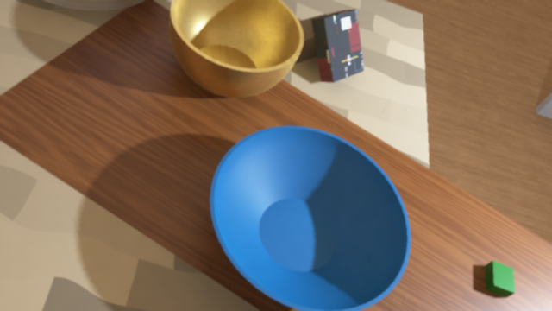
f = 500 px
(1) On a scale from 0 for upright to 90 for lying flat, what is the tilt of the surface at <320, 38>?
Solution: 0 degrees
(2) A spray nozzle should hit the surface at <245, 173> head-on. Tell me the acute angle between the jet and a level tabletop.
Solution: 48 degrees
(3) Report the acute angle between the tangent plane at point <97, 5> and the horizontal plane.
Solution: 67 degrees
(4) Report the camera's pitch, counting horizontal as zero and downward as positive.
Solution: 50 degrees
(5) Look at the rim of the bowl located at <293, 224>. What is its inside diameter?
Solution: 18.5 cm
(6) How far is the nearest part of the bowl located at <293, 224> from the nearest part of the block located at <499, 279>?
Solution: 12.2 cm
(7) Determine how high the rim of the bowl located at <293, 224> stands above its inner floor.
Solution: 4.9 cm
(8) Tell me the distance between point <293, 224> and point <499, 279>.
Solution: 22.5 cm
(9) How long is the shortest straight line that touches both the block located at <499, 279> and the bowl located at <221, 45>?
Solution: 29.8 cm
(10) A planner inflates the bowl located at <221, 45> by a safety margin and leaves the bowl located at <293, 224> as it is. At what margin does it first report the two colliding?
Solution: 5.6 cm
